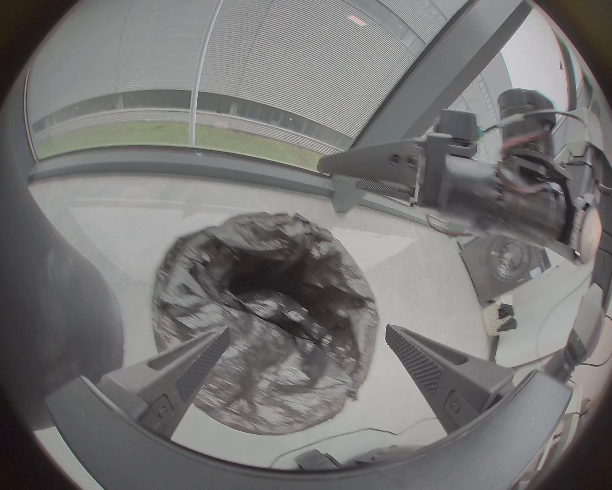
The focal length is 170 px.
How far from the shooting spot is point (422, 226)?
109.3cm

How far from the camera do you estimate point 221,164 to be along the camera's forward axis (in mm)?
471

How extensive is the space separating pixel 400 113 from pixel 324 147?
0.291 meters

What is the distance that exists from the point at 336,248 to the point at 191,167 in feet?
1.699

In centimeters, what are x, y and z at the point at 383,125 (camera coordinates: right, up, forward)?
(24.9, 38.8, 42.9)

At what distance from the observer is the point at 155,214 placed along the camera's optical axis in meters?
0.346

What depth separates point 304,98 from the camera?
1.293ft

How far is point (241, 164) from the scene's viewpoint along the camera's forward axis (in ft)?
1.667

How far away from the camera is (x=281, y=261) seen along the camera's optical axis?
0.685ft

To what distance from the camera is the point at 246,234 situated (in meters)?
0.171

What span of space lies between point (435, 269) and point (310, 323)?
1.035 m

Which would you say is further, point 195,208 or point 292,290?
point 195,208

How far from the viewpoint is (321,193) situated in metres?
0.659

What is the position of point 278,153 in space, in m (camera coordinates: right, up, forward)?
(-0.100, 0.338, 0.555)

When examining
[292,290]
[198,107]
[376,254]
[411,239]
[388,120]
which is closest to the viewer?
[292,290]

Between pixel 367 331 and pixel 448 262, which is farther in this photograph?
pixel 448 262

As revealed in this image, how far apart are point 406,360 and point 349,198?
0.592 m

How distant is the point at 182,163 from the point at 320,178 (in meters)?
0.514

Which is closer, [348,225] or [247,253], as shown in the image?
[247,253]

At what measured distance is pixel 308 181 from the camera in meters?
0.614

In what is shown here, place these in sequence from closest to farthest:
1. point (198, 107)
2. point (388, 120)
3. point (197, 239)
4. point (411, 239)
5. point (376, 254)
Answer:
point (197, 239), point (198, 107), point (388, 120), point (376, 254), point (411, 239)

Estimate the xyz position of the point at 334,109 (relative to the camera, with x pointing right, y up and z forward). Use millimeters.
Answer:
(92, 442, 436)

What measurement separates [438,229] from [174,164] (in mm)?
1797
